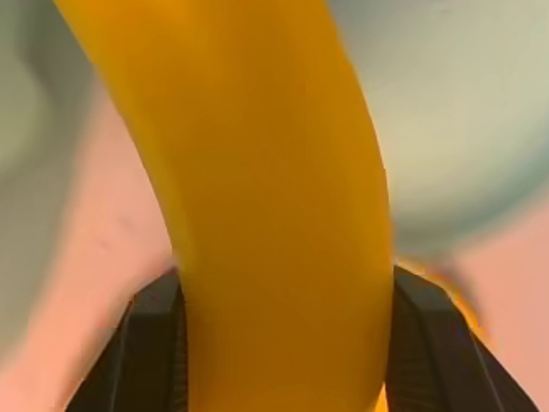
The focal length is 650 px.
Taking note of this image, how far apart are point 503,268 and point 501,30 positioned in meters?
0.095

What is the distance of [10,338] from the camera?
21.2cm

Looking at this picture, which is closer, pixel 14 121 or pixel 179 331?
pixel 179 331

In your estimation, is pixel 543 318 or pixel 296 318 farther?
pixel 543 318

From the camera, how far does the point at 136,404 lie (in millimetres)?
86

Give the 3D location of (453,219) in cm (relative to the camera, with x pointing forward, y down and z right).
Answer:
(24.2, 0.5, 6.5)

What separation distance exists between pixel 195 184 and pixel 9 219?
12.8 cm

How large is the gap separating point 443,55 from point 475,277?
0.090m

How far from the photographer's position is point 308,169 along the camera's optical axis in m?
0.096

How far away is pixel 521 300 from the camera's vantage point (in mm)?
283

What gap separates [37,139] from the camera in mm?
198

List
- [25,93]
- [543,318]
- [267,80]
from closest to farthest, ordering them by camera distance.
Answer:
[267,80], [25,93], [543,318]

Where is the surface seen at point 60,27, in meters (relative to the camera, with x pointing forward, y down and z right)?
(0.192, -0.053, -0.063)

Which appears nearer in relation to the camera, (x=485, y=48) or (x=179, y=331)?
(x=179, y=331)

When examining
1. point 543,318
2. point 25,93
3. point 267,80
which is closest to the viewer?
point 267,80

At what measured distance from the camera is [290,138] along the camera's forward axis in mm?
94

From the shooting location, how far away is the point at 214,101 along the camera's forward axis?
9.0 cm

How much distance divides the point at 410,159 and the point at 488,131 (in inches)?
1.28

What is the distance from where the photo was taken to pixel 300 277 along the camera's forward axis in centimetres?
10.2

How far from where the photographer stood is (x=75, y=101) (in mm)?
199

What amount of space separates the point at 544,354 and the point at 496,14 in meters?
0.155

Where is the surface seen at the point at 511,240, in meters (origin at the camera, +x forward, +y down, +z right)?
(0.269, 0.014, 0.096)
